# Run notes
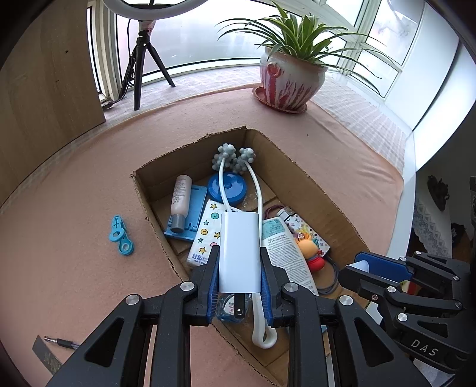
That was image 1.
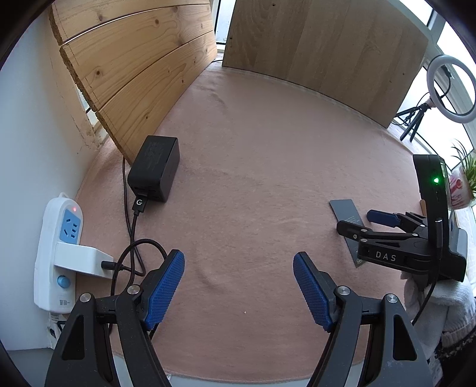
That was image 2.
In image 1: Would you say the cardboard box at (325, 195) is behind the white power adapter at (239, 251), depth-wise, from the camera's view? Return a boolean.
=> True
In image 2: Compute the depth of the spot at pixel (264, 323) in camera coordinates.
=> About 6.3 in.
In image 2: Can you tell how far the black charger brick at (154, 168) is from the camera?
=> About 6.9 in.
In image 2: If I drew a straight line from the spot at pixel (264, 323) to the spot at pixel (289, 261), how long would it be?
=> About 3.0 in.
